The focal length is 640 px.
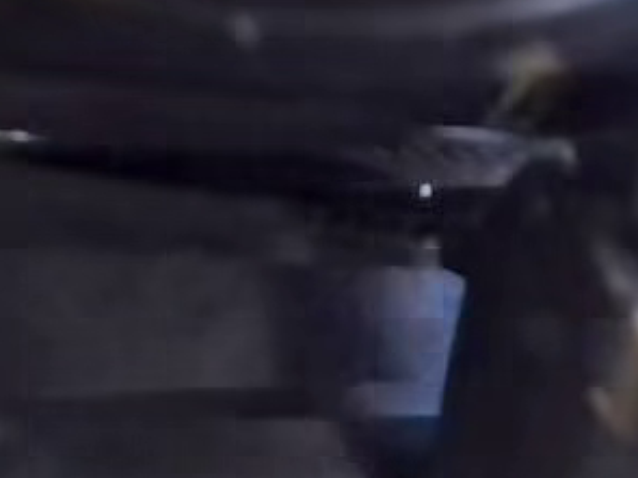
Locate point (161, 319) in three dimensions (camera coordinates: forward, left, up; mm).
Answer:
(76, 19, -10)

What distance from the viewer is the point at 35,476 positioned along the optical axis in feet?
0.251

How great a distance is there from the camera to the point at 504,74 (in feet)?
0.169

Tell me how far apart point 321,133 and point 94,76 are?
19mm

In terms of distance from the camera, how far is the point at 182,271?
0.076 m

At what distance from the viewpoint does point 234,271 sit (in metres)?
0.076

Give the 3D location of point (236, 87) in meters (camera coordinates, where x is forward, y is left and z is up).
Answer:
(0.054, 0.006, 0.012)

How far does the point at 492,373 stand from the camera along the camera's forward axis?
5.9 cm

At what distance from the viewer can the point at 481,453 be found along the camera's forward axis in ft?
0.198

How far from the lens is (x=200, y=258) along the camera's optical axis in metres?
0.076

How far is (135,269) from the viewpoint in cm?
7.5

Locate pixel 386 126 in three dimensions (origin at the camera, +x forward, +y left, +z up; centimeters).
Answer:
(5.6, -0.6, 0.9)

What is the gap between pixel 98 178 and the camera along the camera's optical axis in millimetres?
74
